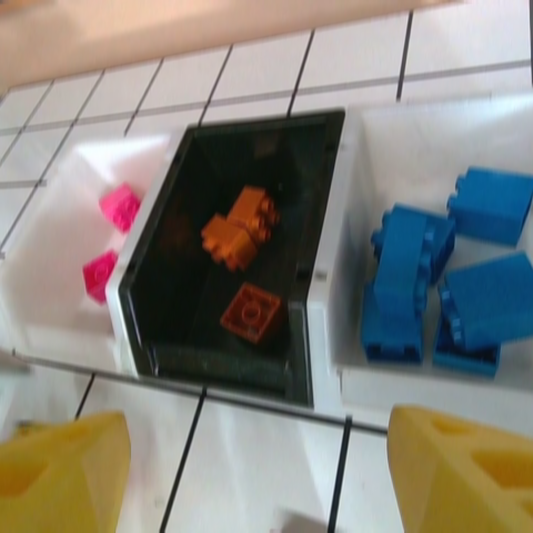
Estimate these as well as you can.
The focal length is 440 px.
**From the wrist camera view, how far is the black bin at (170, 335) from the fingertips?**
about 0.219 metres

